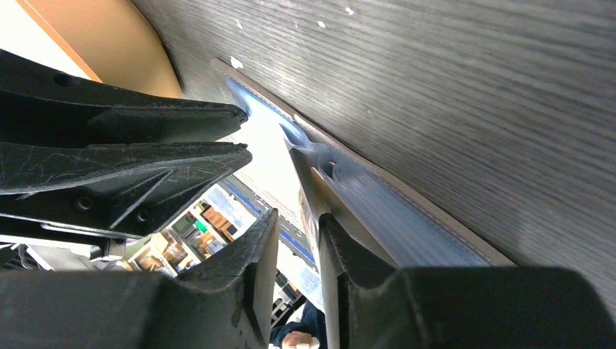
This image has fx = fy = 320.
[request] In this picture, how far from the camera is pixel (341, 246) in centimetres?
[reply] 9.7 centimetres
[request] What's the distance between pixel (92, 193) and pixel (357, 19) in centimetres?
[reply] 14.3 centimetres
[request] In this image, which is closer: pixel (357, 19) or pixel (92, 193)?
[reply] pixel (357, 19)
